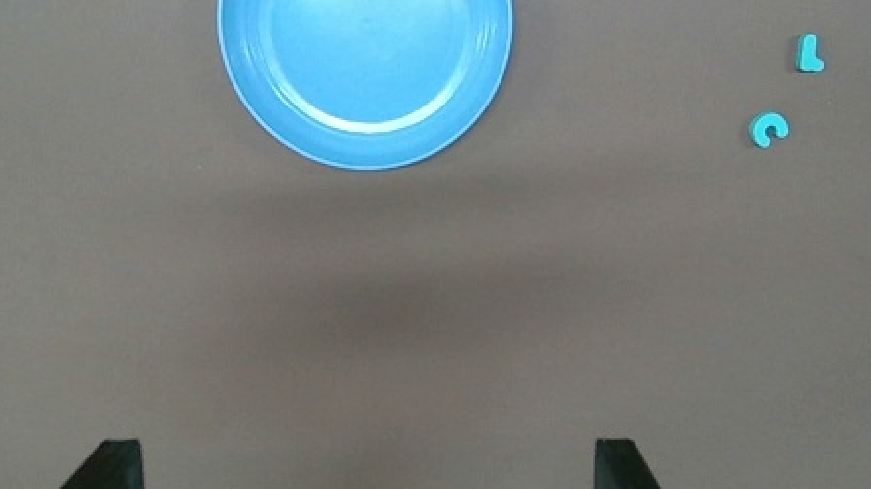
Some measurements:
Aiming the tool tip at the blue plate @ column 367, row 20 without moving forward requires 26 millimetres left and 130 millimetres up.
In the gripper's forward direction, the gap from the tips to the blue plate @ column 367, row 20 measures 374 millimetres.
